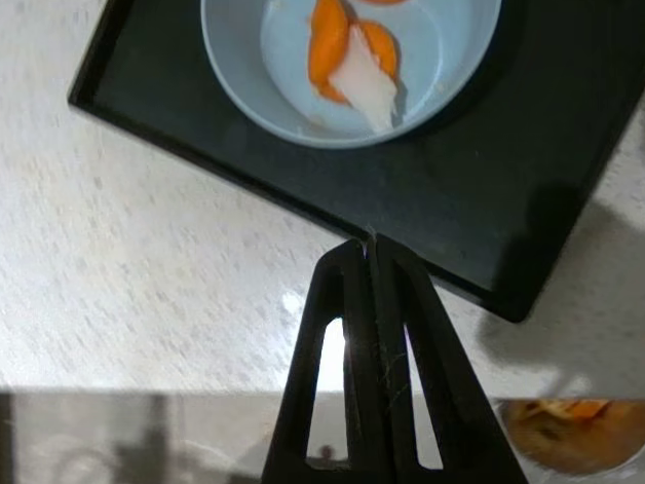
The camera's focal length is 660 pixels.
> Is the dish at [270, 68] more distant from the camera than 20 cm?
Yep
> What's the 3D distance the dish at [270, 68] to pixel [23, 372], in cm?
I'd say 20.8 cm.
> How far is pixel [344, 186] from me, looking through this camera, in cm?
Somewhere near 31.6 cm.
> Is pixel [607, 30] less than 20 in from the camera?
Yep
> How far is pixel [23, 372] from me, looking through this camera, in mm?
Approximately 351 mm.
